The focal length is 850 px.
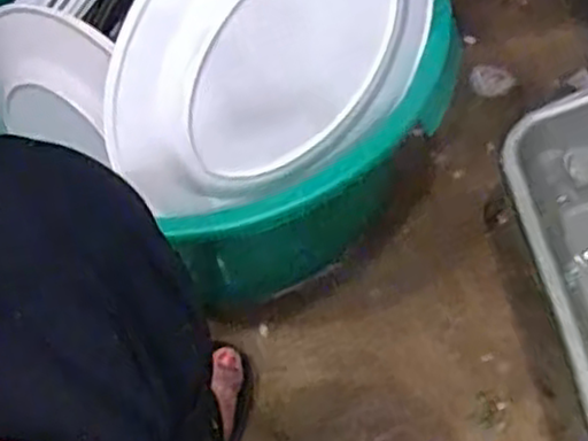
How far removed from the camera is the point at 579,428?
698mm

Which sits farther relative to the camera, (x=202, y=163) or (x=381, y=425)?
(x=381, y=425)

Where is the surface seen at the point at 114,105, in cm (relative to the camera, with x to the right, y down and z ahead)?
(-12.1, -7.8, 56.7)

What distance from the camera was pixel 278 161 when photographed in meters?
0.623

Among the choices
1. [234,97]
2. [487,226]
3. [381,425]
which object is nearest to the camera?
[234,97]

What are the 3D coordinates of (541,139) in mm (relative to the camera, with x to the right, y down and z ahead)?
(215, -71, 741)

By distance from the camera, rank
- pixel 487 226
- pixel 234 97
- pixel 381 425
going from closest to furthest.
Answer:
pixel 234 97
pixel 381 425
pixel 487 226

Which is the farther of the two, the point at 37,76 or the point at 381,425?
the point at 381,425

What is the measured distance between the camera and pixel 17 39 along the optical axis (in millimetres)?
636

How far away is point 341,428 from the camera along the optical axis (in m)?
0.732

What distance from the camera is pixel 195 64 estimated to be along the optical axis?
0.577 meters

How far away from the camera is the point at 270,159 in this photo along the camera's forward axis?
62.0 cm

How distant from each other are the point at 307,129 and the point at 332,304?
0.222 metres

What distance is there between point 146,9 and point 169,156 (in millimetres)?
102

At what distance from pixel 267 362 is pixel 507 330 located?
21.1cm

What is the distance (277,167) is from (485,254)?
0.270 meters

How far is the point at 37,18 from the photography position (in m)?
0.612

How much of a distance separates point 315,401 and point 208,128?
0.277 metres

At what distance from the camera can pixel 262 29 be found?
1.927 feet

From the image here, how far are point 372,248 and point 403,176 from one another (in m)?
0.088

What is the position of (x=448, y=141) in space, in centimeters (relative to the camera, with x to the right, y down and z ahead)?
(15.9, -8.2, 87.7)

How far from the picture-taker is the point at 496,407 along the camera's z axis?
72.3 cm

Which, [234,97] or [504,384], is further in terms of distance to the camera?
[504,384]
